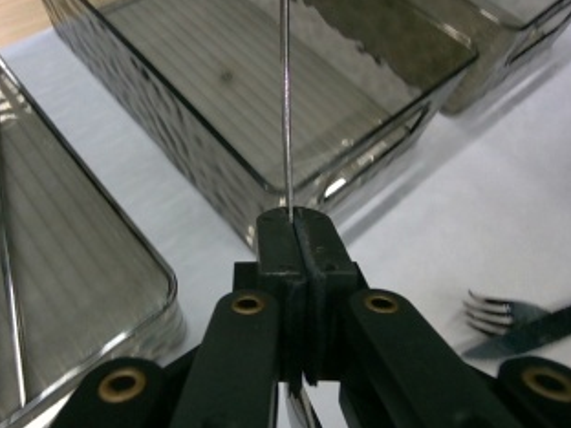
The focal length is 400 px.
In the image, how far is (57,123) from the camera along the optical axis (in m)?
0.26

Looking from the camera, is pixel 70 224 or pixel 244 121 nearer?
pixel 70 224

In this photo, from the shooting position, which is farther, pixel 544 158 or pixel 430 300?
pixel 544 158

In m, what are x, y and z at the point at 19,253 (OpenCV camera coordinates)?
(-0.149, 0.022, 0.211)

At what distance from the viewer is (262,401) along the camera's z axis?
0.162ft

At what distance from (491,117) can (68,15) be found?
307mm

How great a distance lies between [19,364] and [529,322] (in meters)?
0.27

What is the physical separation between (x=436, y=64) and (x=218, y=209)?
0.16m

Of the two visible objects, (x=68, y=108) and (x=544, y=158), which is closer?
(x=68, y=108)

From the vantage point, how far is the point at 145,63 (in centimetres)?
19.2

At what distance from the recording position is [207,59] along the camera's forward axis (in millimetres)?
300

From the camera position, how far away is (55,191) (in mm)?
231

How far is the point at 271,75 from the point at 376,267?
0.16 meters

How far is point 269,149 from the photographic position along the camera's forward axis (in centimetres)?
26.7

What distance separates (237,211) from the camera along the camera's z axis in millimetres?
210

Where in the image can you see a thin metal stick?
(286, 103)

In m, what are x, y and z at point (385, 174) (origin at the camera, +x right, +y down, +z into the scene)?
(0.066, -0.026, 0.272)

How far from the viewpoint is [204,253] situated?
8.99 inches
